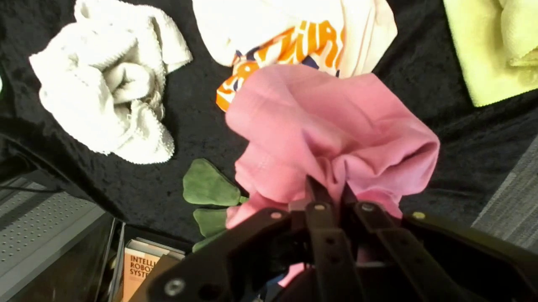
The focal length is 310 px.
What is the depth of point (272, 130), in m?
0.162
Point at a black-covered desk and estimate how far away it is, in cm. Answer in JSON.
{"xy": [199, 126], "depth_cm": 40.5}
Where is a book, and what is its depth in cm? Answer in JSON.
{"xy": [136, 268], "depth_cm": 96.9}
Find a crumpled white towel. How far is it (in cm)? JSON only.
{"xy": [75, 96], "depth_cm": 31.1}
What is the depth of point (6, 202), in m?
1.054
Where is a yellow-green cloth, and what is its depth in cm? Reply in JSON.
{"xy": [483, 54], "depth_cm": 31.8}
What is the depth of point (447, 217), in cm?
40.2
